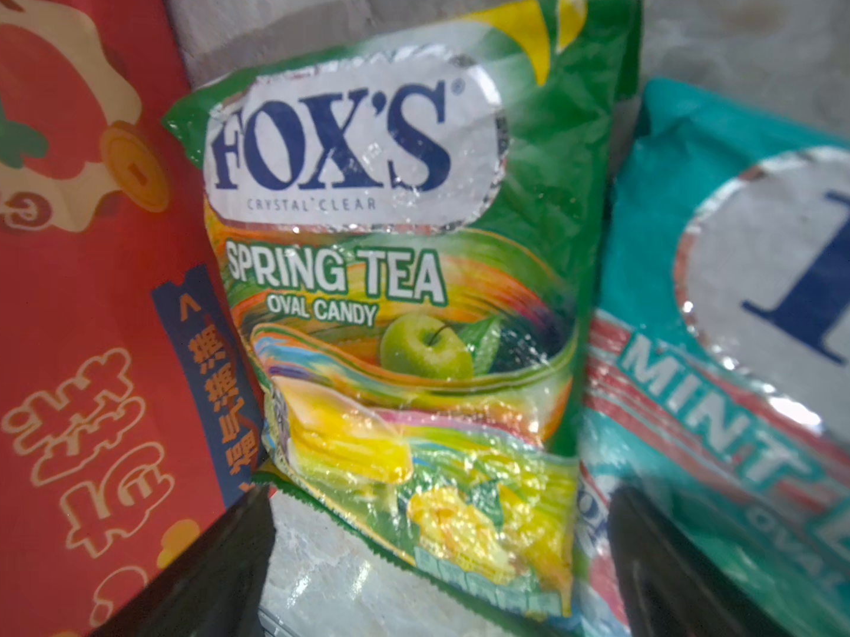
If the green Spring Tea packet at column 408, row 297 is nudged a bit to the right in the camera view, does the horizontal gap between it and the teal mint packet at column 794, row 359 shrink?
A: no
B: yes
B: yes
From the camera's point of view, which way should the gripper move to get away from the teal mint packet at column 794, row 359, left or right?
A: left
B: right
A: left
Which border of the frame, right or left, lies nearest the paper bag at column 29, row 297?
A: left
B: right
A: left
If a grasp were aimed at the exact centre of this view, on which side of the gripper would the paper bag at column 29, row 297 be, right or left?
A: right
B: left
B: left
